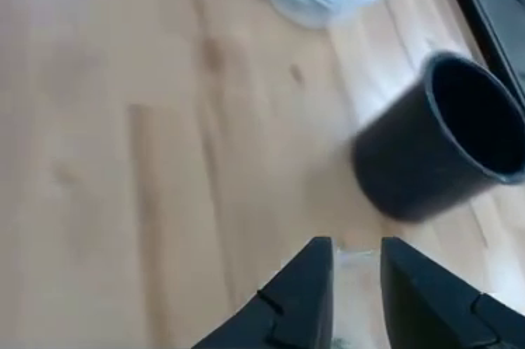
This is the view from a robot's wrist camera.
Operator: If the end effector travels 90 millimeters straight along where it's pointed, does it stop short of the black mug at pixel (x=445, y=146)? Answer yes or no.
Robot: Yes.
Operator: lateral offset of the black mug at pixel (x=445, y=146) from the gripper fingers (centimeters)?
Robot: Maybe 6.1 centimeters to the right.
